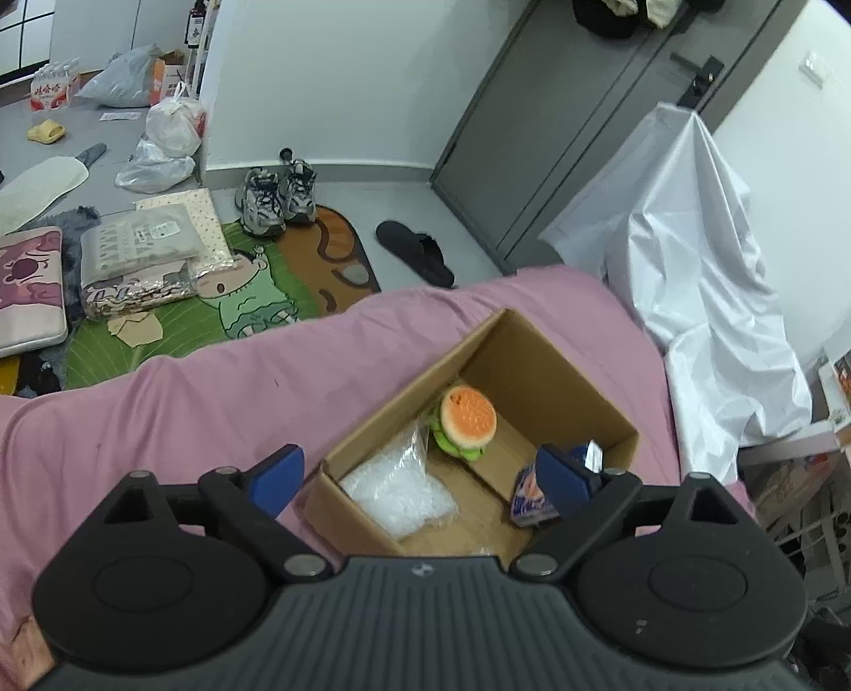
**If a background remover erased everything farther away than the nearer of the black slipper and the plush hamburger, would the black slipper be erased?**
yes

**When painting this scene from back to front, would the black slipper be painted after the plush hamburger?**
no

